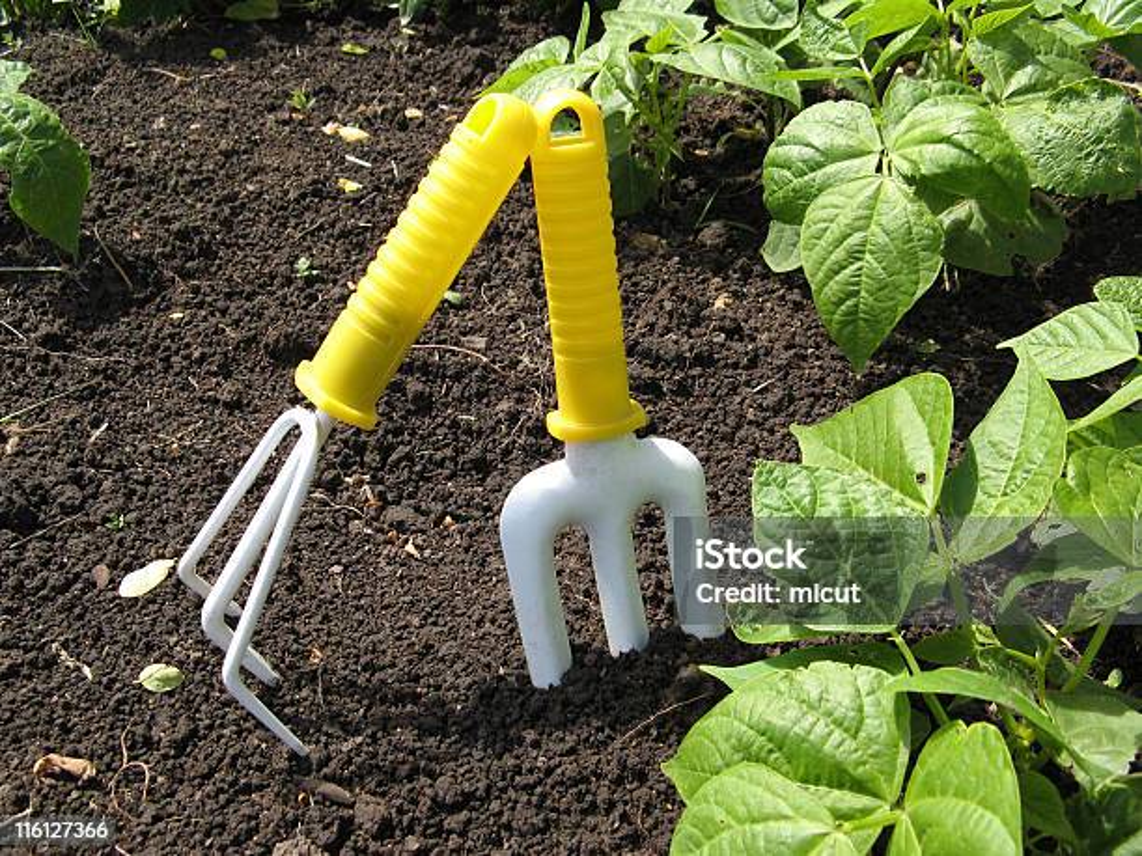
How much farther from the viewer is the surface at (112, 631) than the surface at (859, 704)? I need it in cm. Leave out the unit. 20.2
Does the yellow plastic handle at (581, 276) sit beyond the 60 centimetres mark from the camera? yep
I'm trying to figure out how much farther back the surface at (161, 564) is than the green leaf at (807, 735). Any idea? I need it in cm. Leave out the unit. 22.5
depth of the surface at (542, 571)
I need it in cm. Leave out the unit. 86.7
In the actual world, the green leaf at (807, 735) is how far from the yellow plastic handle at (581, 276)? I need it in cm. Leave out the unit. 18.9
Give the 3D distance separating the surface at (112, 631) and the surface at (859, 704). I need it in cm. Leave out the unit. 34.8
